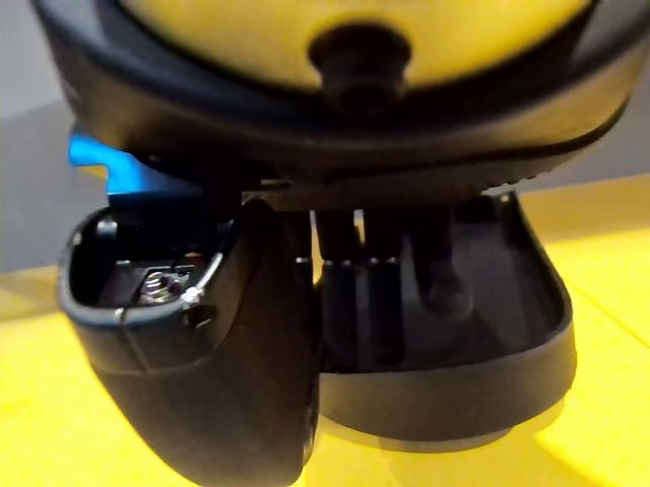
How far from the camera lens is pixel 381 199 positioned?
73 mm

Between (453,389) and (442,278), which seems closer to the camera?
(453,389)

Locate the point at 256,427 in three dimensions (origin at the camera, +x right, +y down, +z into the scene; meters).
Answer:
(-0.017, 0.040, 0.068)

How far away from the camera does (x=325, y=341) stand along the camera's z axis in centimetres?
11.1

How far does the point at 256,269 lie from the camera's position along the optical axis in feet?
0.208

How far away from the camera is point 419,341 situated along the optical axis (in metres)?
0.122

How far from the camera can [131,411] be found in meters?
0.062

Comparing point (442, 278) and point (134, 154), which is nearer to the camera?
point (134, 154)

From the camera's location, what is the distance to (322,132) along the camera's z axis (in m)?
0.054

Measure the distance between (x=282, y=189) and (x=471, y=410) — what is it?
7.7 centimetres

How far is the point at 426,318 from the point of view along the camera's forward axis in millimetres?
126

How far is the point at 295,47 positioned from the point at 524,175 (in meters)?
0.053

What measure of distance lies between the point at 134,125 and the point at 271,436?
7.2 centimetres

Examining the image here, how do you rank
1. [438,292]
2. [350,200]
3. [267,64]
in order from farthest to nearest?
[438,292], [350,200], [267,64]

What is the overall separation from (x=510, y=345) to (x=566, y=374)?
3.1 cm

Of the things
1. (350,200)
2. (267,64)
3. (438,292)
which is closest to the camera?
(267,64)

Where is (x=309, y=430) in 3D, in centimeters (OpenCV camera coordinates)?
(-0.6, 5.1, 8.6)

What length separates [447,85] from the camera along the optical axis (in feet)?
0.170

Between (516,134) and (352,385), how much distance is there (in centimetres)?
9.6

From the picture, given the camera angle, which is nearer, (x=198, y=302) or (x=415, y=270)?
(x=198, y=302)

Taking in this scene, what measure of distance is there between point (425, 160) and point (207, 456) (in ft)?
0.254

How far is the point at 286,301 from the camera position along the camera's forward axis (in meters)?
0.075

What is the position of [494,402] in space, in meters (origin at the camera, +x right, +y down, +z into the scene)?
(0.045, 0.043, 0.086)
